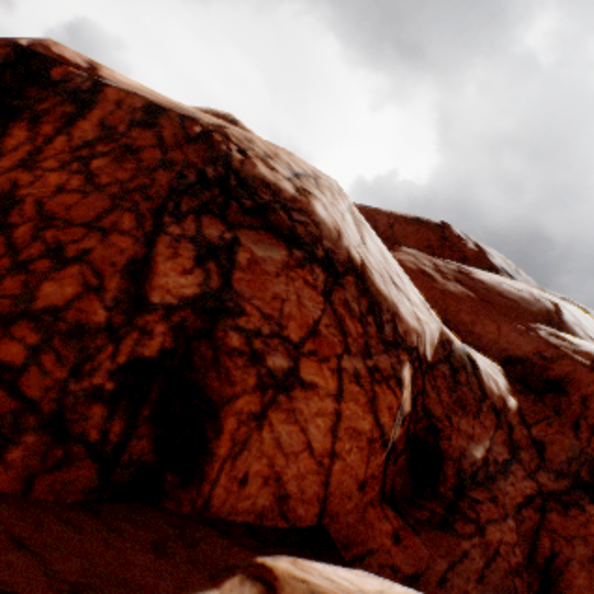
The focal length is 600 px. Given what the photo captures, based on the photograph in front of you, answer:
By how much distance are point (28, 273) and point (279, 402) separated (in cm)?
379

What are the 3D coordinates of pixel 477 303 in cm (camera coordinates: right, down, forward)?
(596, 18, 1916)

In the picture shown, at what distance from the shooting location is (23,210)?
28.5 ft

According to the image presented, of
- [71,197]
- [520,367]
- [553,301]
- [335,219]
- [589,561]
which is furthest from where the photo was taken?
[553,301]

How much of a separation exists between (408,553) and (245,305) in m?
5.18

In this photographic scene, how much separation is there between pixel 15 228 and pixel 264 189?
11.7 feet

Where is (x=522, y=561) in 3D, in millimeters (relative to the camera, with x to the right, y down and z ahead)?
(4393, 5048, 11713)

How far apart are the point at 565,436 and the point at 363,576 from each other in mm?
7419

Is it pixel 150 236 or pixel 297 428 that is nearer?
pixel 150 236

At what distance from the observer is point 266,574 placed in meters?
7.57

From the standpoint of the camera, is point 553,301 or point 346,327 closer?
point 346,327

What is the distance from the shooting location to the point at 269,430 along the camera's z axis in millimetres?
9002

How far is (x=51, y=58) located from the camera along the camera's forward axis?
985 centimetres

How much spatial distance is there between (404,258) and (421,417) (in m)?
10.2

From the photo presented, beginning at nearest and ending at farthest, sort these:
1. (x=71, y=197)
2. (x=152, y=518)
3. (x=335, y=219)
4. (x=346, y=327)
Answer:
(x=152, y=518), (x=71, y=197), (x=346, y=327), (x=335, y=219)

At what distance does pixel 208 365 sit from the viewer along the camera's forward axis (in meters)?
8.63

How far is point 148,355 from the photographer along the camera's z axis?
26.7 feet

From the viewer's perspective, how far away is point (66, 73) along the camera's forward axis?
9.73m

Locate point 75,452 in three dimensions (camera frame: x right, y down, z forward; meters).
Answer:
(-2.56, 1.79, 7.66)

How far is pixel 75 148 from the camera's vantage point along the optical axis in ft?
30.0

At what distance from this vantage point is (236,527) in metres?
8.79

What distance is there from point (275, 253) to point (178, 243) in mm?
1546

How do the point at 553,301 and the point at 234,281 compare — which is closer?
the point at 234,281
